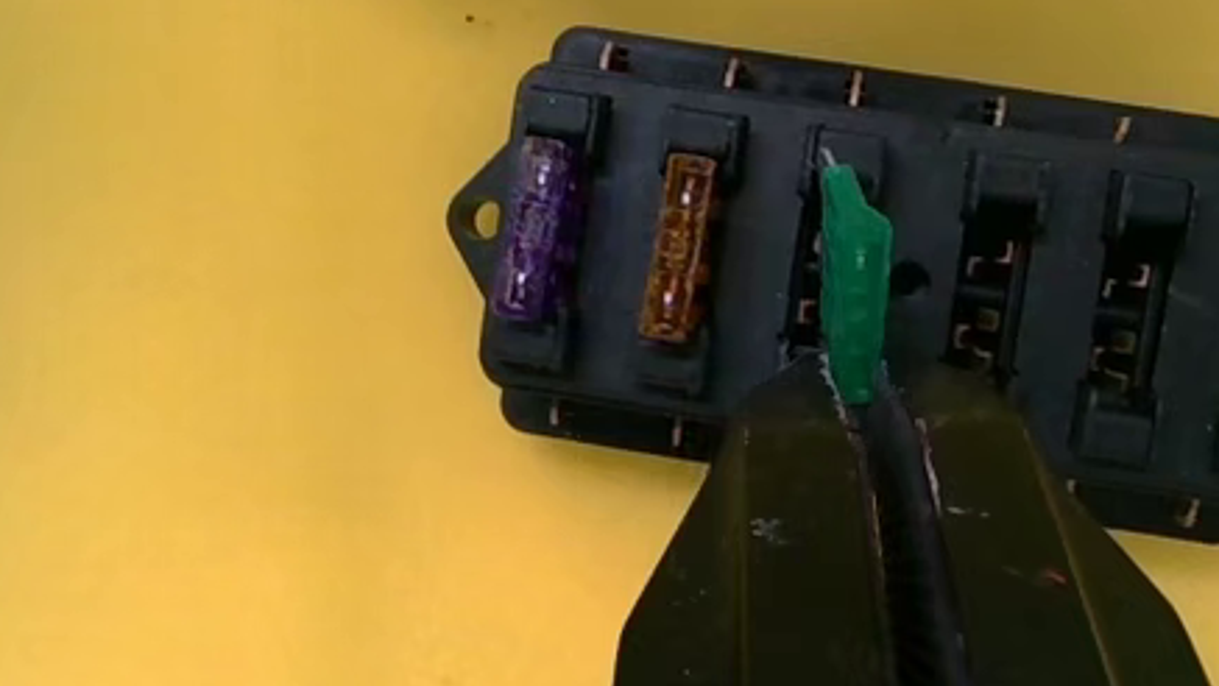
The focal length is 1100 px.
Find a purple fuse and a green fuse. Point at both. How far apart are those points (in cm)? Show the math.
Purple fuse: pixel (542, 227), depth ~ 11.3 cm
Green fuse: pixel (857, 238), depth ~ 10.2 cm
Difference in the image plane ~ 3.2 cm
Depth difference = 11.3 - 10.2 = 1.1 cm
Total distance = sqrt(difference in the image plane**2 + depth difference**2) = sqrt(3.2**2 + 1.1**2) = 3.4 cm
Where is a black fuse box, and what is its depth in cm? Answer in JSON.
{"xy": [1119, 260], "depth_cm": 11.4}
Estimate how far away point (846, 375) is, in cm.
10.3
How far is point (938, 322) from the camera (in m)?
0.114
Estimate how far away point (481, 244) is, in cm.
13.0
